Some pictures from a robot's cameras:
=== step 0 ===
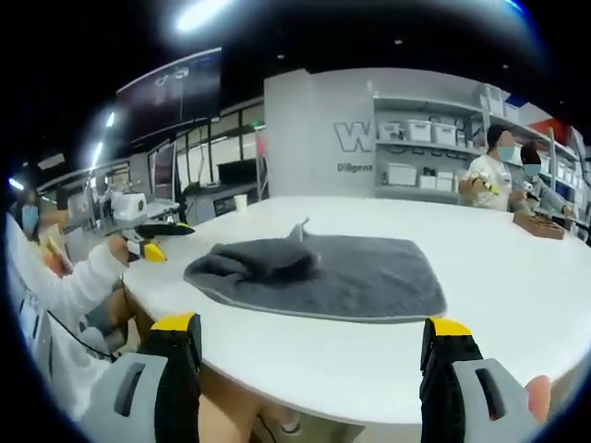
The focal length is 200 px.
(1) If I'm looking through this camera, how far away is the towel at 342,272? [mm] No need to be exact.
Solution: ~386 mm
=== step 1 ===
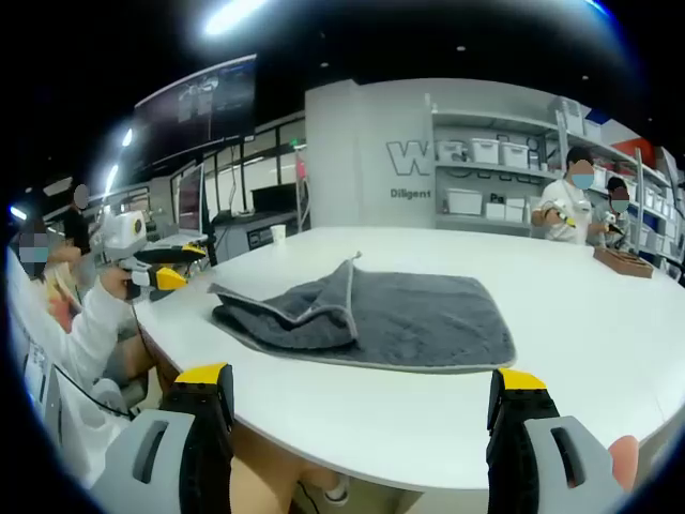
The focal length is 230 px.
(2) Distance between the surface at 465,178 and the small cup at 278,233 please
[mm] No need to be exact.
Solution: ~2425 mm
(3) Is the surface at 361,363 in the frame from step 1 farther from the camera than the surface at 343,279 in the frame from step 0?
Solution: No
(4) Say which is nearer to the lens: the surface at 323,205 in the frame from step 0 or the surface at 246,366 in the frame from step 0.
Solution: The surface at 246,366 in the frame from step 0
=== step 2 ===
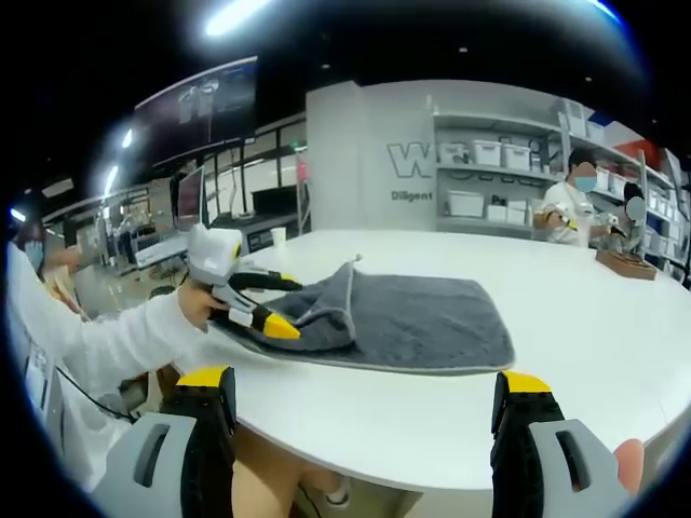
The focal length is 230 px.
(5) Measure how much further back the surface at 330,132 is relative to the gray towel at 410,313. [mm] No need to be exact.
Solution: ~2238 mm
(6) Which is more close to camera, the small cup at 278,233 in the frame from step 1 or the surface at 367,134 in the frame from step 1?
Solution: The small cup at 278,233 in the frame from step 1
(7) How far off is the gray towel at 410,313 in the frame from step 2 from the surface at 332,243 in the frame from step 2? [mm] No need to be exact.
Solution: ~693 mm
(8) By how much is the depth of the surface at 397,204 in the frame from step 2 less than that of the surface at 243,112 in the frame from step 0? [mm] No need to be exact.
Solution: 538 mm
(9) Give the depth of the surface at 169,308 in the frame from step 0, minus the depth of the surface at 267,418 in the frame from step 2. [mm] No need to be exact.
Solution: 78 mm
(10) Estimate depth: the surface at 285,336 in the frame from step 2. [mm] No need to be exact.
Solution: ~268 mm
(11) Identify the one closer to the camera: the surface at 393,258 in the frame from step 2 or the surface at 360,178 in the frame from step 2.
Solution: The surface at 393,258 in the frame from step 2
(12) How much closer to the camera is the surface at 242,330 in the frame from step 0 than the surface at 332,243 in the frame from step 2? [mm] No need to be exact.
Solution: 784 mm
